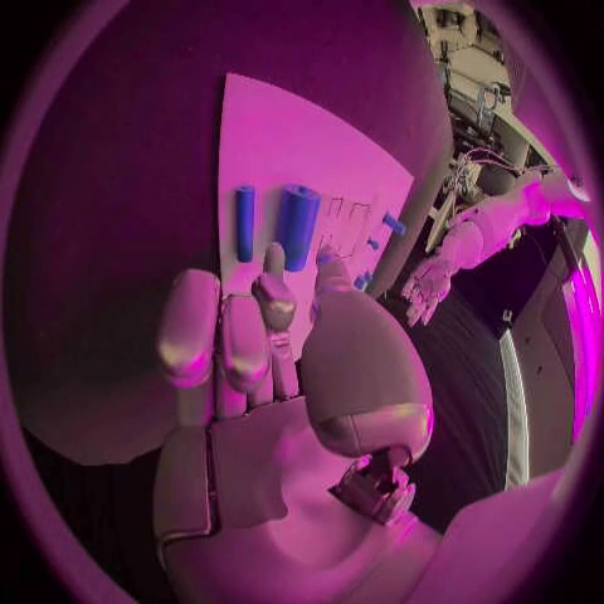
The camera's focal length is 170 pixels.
1. Find out if the spot at pixel (x=201, y=218) is farther than 240 millimeters from the camera
Reply YES or NO.
NO
2. What's the camera depth reading for the spot at pixel (x=254, y=230), in mm?
143
3. Along the viewing direction, how far away is the spot at pixel (x=228, y=127), in mm?
82
4. quick check: the spot at pixel (x=175, y=157) or the spot at pixel (x=259, y=166) closer to cam?
spot at pixel (x=175, y=157)
5. How far is the spot at pixel (x=204, y=131) from me, looking through this camera, in mm?
77
6. Measure how far the spot at pixel (x=254, y=230) and the spot at pixel (x=204, y=131) are from each other. Answer in mm.
78
